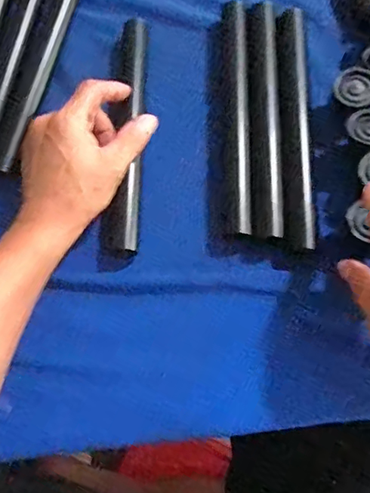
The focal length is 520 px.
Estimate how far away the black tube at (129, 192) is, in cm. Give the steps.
Edges: (130, 18), (119, 258)
Actual size ≈ 20.7 cm
Size in pixels = sqrt((130 - 119)^2 + (258 - 18)^2) = 240 px
Distance = focal length * actual size / size in pixels = 520 * 20.7 / 240 = 44.9 cm
